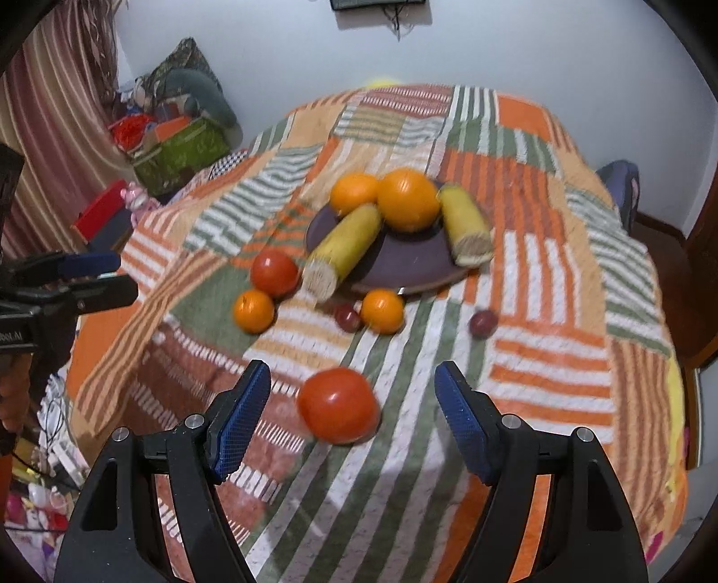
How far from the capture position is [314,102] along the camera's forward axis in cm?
50.3

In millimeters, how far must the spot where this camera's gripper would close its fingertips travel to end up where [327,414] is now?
35

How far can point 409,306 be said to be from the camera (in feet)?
0.746

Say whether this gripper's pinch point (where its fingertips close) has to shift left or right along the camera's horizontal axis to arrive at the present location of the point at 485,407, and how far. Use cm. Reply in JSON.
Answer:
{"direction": "right", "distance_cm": 4.3}

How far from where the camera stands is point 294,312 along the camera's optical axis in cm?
24.3

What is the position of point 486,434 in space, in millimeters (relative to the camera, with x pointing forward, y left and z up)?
(67, -40, -40)

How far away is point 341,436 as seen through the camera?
0.472 feet

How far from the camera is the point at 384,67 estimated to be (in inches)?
36.54

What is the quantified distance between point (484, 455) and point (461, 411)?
2.3 centimetres

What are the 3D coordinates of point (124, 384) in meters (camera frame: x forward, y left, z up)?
(0.200, 0.230, -0.088)

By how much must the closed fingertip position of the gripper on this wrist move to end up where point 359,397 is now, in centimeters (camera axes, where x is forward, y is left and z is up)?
(2.2, -0.4, -2.1)

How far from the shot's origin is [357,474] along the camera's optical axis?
0.147 meters

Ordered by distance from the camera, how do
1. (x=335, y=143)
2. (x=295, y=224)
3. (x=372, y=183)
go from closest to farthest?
(x=372, y=183), (x=295, y=224), (x=335, y=143)

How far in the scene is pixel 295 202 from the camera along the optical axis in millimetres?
344

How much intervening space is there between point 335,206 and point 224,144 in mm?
1569

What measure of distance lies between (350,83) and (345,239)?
126.3 centimetres

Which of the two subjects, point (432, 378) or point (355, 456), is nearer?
point (355, 456)

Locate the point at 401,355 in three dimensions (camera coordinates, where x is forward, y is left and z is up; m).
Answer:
(0.198, -0.037, -0.042)

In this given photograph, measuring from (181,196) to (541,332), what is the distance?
1.206 metres

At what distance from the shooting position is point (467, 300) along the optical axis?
0.215 m

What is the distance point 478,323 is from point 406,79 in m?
1.278

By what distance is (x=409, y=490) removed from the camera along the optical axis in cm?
13.4

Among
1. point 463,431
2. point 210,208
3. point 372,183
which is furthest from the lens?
point 210,208

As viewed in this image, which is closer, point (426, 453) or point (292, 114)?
point (426, 453)

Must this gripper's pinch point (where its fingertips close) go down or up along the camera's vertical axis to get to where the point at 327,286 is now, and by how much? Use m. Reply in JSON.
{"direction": "up", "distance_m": 0.045}

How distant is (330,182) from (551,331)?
32.8 cm

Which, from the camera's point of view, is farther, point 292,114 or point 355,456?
point 292,114
